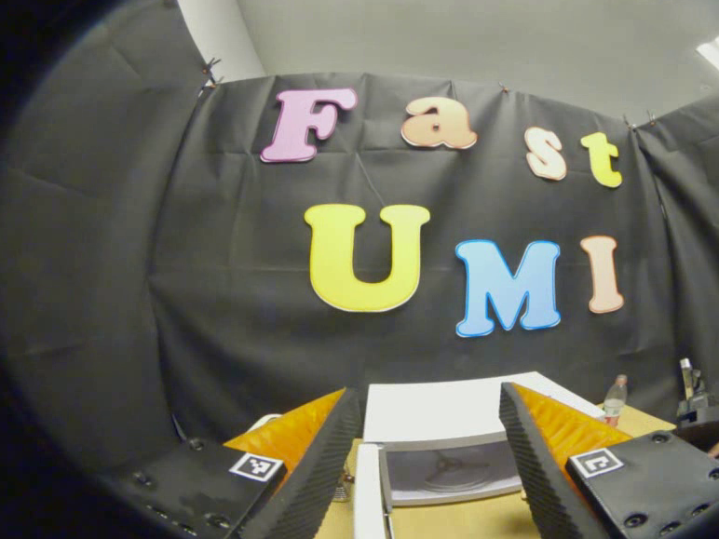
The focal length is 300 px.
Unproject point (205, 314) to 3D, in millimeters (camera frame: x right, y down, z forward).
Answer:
(-457, 147, 779)

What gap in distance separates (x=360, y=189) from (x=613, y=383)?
3.811 ft

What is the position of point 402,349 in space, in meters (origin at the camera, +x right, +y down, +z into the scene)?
(0.112, 0.252, 0.789)

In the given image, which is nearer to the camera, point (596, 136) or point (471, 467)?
point (471, 467)

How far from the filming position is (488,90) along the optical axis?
0.903 m

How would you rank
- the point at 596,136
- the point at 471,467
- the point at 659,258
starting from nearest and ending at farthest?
the point at 471,467 < the point at 659,258 < the point at 596,136

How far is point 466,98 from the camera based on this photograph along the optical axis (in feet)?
2.956

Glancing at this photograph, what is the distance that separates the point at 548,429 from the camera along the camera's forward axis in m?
0.085

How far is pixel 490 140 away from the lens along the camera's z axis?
34.24 inches

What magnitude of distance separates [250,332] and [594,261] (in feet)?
3.712

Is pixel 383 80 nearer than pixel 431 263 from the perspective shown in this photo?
No

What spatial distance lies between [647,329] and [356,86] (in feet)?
5.009

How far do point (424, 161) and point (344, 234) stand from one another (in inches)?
14.42

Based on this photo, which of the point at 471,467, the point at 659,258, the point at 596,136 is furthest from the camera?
the point at 596,136

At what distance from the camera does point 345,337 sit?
0.791 m

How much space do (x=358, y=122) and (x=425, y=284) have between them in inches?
25.47

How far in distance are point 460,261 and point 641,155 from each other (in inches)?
44.45

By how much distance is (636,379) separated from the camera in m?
0.661

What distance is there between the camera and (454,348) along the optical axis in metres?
0.786

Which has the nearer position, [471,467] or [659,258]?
[471,467]

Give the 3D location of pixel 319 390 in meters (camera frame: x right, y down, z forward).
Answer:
(-0.126, 0.381, 0.770)

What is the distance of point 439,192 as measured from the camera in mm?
852

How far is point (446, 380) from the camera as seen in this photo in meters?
0.775
